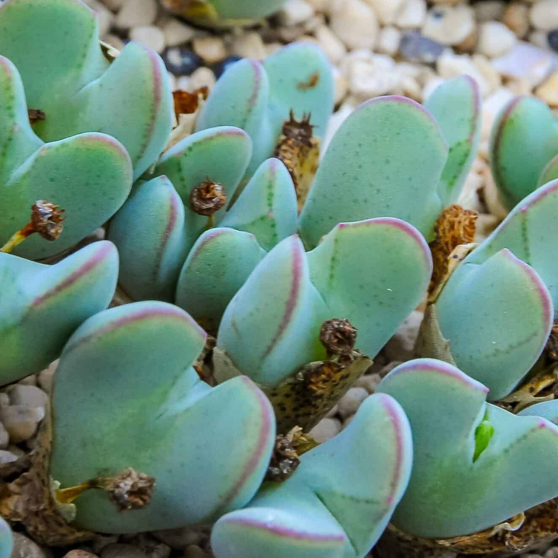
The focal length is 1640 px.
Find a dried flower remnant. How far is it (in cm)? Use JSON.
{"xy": [115, 489], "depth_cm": 16.9}
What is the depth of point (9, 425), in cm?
19.0
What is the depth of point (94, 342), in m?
0.168
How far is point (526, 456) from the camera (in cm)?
17.2
